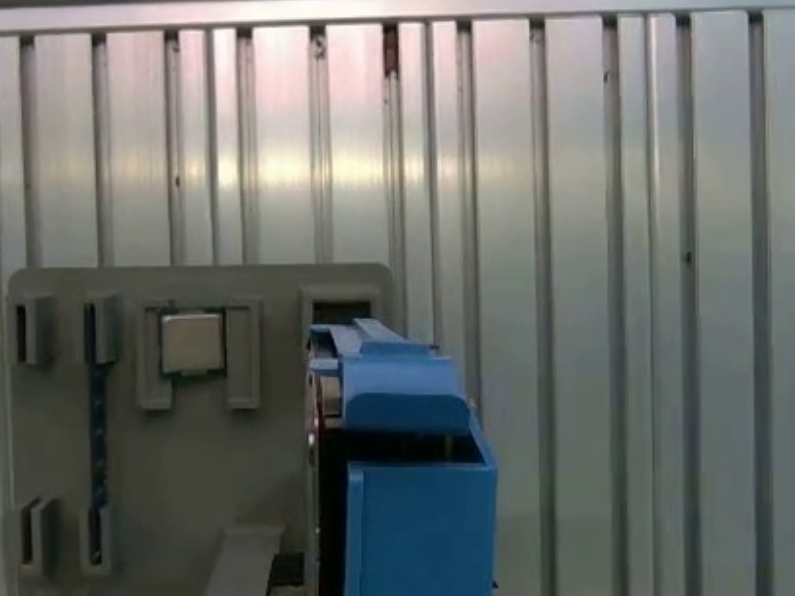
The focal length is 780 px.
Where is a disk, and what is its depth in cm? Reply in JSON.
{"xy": [409, 520], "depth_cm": 10.4}
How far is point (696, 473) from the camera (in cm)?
42.8
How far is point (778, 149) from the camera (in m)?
0.423
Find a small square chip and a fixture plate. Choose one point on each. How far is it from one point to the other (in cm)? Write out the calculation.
Small square chip: pixel (190, 342), depth ≈ 40.8 cm
Fixture plate: pixel (61, 460), depth ≈ 41.8 cm
Gap in the image plane ≈ 9.6 cm
Depth gap = 41.8 - 40.8 = 1.0 cm
Straight-line distance = sqrt(gap in the image plane^2 + depth gap^2) = sqrt(9.6^2 + 1.0^2) = 9.7 cm
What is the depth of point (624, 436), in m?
0.428
